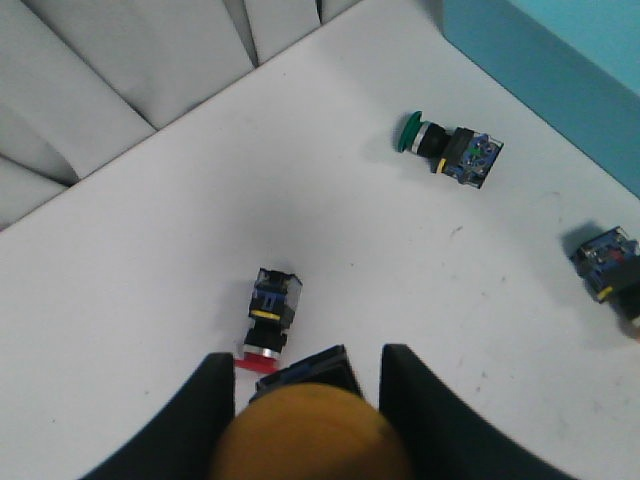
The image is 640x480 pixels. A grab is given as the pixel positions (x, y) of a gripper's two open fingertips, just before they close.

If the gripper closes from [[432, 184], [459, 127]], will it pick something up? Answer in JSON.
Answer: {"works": true}

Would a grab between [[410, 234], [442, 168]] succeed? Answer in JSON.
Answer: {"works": false, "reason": "finger_hits_object"}

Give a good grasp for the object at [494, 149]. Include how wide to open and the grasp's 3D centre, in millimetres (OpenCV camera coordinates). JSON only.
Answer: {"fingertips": [[434, 185], [452, 125]], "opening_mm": 57, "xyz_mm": [104, -53, 414]}

